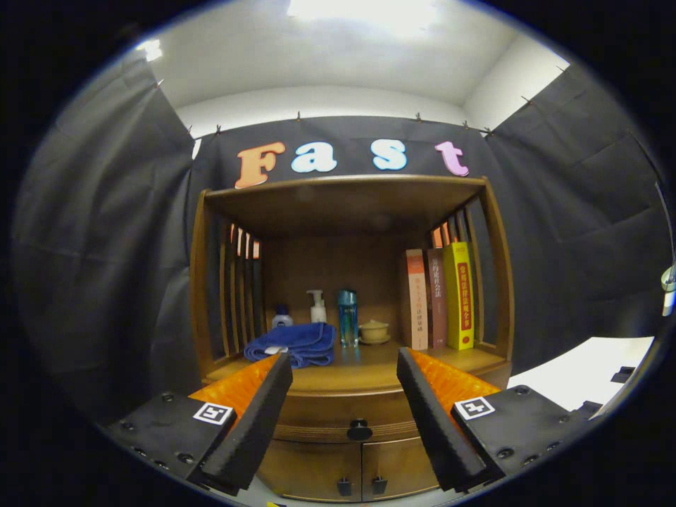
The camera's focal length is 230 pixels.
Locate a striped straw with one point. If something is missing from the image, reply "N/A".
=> N/A
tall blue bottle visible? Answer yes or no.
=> Yes
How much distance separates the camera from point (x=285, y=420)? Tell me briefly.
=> Around 28.2 cm.
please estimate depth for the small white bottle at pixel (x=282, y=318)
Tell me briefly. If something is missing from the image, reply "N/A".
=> Estimated at 64.7 cm.
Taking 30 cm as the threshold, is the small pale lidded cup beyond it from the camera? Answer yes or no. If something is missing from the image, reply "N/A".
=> Yes
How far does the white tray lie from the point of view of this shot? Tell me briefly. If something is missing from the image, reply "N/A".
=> N/A
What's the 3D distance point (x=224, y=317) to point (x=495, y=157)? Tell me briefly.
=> Roughly 194.3 cm.
